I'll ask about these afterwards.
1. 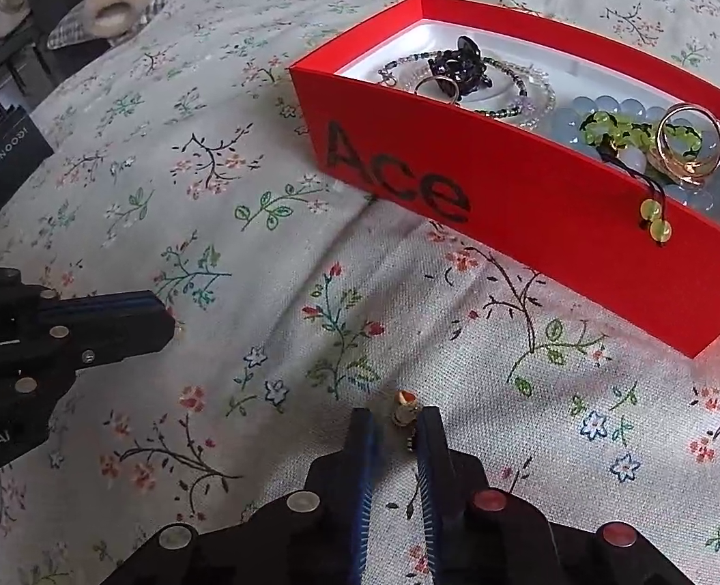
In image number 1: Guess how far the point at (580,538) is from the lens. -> 6.4 cm.
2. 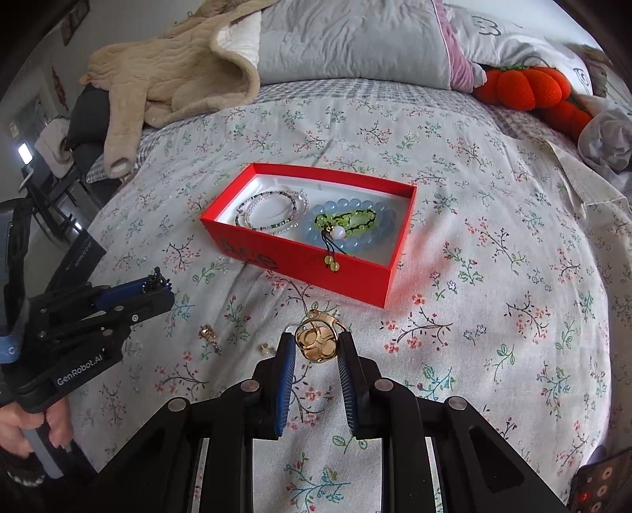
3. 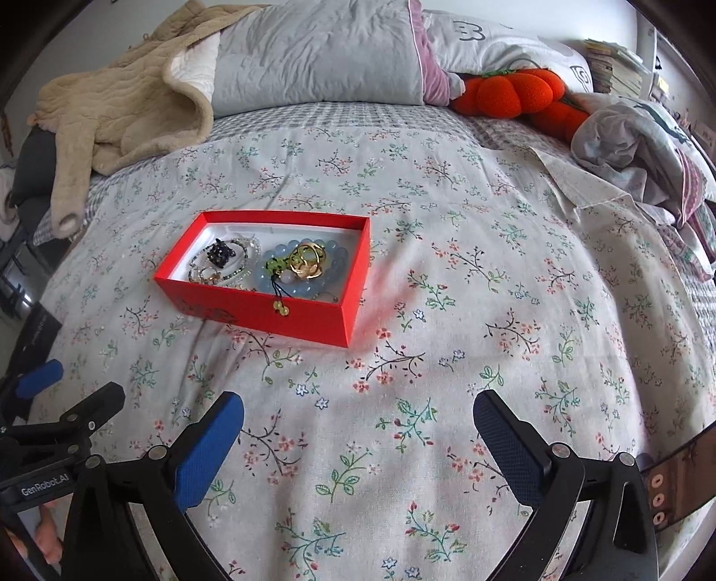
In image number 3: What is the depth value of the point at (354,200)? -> 32.1 cm.
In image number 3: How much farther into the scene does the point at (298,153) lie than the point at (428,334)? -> 16.9 cm.
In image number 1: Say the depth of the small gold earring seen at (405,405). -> 12.0 cm.
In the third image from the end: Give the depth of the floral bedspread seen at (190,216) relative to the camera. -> 19.1 cm.
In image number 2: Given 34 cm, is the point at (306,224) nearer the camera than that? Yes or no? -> Yes.
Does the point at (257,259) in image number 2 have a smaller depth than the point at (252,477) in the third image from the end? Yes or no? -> No.
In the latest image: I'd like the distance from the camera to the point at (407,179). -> 36.7 cm.
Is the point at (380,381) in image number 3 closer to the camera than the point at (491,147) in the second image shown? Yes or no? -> Yes.
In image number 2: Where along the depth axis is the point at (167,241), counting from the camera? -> 26.9 cm.
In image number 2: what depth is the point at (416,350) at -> 17.0 cm.
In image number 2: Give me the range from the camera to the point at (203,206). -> 30.7 cm.
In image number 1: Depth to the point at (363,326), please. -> 14.3 cm.
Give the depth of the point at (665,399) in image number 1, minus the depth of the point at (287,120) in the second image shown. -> -28.1 cm.
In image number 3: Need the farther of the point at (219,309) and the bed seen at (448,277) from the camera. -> The bed seen at (448,277).
